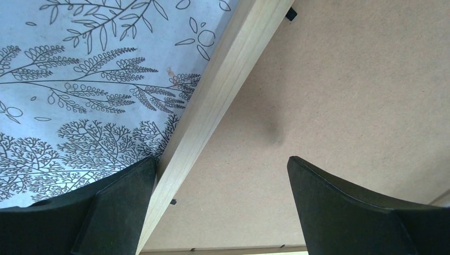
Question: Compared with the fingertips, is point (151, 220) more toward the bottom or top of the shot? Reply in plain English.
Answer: Point (151, 220) is nearer the bottom of the shot than the fingertips.

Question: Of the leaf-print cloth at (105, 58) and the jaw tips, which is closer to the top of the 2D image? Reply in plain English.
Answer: The leaf-print cloth at (105, 58) is closer to the top edge than the jaw tips.

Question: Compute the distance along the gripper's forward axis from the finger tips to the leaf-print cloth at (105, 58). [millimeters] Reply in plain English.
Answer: The fingertips would draw level with the leaf-print cloth at (105, 58) after a forward move of 8 mm.

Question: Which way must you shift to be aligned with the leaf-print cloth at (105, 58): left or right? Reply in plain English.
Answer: To grasp the leaf-print cloth at (105, 58), the jaws have to slide left.

